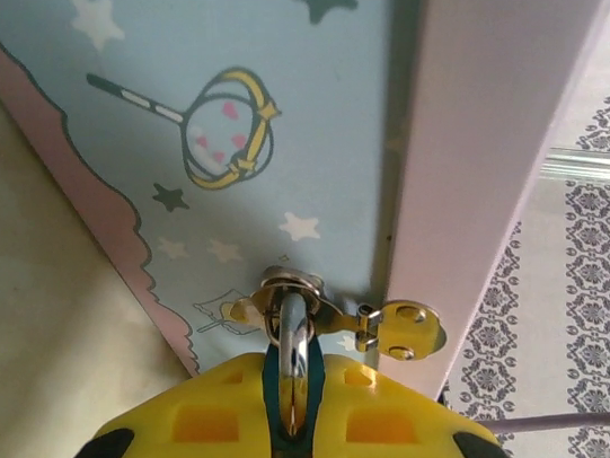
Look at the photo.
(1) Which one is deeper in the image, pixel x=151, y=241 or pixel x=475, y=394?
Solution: Pixel x=475, y=394
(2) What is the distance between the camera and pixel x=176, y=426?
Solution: 2.7 in
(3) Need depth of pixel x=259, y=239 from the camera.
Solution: 3.1 in
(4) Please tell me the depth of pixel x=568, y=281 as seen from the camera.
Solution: 26.1 in
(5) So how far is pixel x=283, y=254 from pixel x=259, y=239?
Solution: 0.2 in
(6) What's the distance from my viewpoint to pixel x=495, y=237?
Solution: 2.6 in
